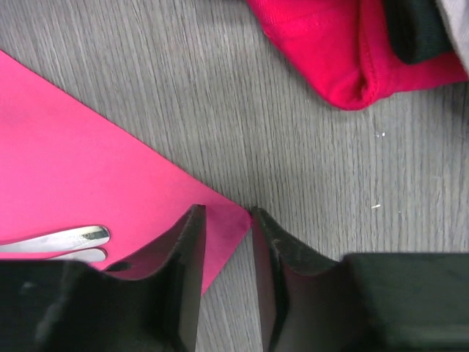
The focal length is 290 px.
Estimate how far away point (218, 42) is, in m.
0.134
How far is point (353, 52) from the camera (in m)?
0.113
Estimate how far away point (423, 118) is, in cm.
12.4
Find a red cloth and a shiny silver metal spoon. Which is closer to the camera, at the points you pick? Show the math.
Red cloth: at (334, 39), depth: about 11.3 cm
Shiny silver metal spoon: at (83, 237), depth: about 17.5 cm
Comparison: 11.3 < 17.5
Closer: red cloth
